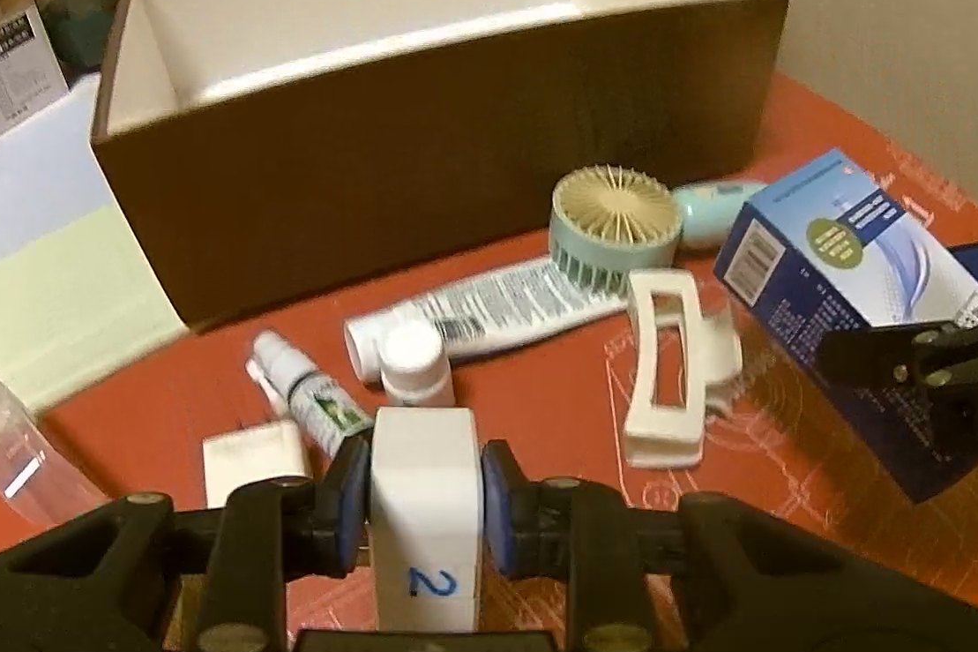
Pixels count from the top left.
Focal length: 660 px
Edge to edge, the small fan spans 2.4 inches.
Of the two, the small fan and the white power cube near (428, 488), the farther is the small fan.
